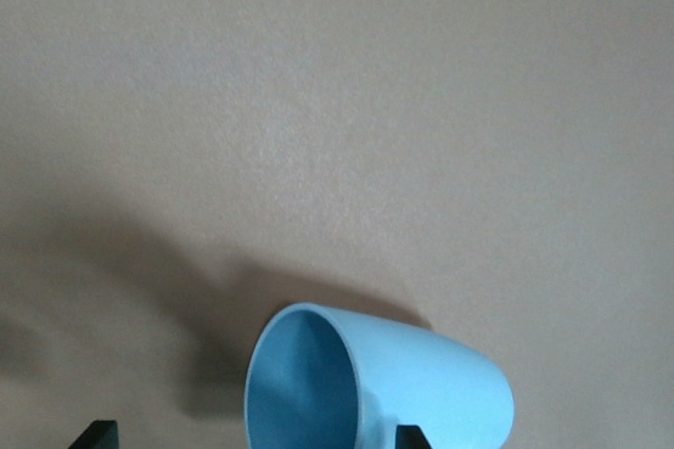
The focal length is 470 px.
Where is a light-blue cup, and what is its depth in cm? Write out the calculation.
Location: (337, 376)
Edge pixels: (245, 398), (497, 448)
Apparent span = sqrt((497 - 245)^2 + (448 - 398)^2) = 257 px
Physical span: about 12.0 cm
Distance from the camera = focal length * physical span / apparent span = 470 * 12.0 / 257 = 21.9 cm
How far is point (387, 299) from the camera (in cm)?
21.9
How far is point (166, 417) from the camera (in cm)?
20.0
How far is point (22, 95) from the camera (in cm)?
13.6
